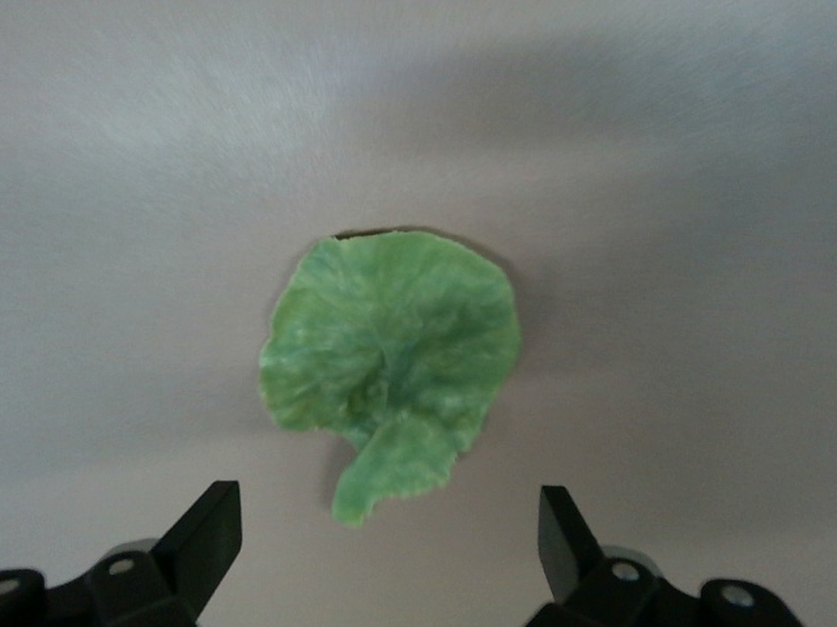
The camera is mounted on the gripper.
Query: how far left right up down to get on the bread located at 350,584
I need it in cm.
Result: No bread visible.
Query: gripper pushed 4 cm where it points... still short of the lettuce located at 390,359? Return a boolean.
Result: True
